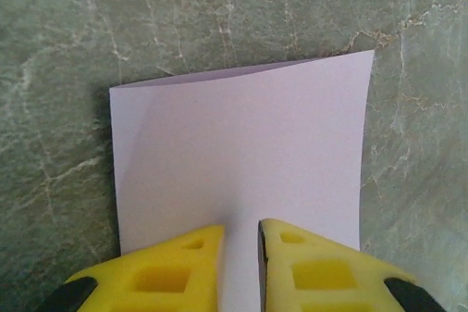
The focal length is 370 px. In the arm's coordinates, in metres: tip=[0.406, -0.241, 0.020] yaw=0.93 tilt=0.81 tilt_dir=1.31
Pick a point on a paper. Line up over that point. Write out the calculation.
Paper: pixel (234, 147)
Spot straight below the gripper: (227, 232)
Error right in the picture ≈ 0.003 m
Error up in the picture ≈ 0.023 m
Picture right, in the arm's axes = (cos(yaw), sin(yaw)) = (cos(0.93), sin(0.93)) = (0.598, 0.802)
Picture up, in the arm's axes = (-sin(yaw), cos(yaw)) = (-0.802, 0.598)
Move = error right × picture right + error up × picture up = 0.003 × (0.598, 0.802) + 0.023 × (-0.802, 0.598) = (-0.017, 0.016) m
Goal = tip + move = (0.406, -0.241) + (-0.017, 0.016) = (0.389, -0.225) m
Distance to move = √((-0.017)² + 0.016²) = 0.023 m
Already lined up (within 0.02 m)? 0.023 ≥ 0.02, so no
